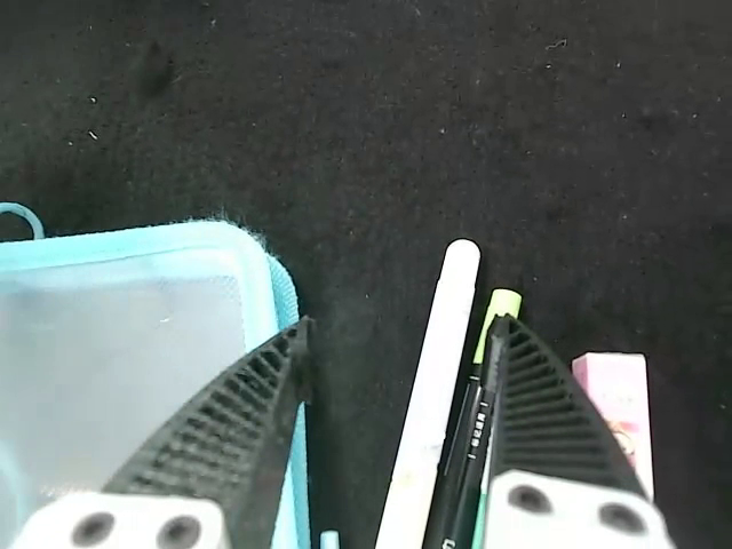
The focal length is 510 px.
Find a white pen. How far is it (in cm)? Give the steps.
Position in the image: (432, 378)
Opposite edges: (412, 391), (452, 401)
Size in pixels = sqrt((452 - 412)^2 + (401 - 391)^2) = 41 px
True size ≈ 1.2 cm
Depth = focal length * true size / size in pixels = 510 * 1.2 / 41 = 14.9 cm
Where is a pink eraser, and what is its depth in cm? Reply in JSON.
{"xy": [613, 404], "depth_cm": 13.9}
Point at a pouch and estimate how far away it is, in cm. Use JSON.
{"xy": [113, 343], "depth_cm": 19.0}
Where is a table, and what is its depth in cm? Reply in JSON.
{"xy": [344, 113], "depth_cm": 20.5}
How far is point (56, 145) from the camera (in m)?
0.221
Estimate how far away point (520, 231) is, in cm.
18.0
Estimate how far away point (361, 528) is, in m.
0.159
